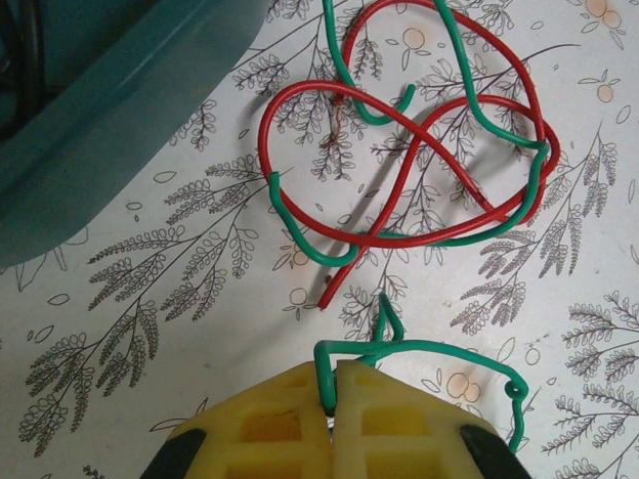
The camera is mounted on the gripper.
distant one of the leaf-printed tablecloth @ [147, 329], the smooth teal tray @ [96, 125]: the leaf-printed tablecloth
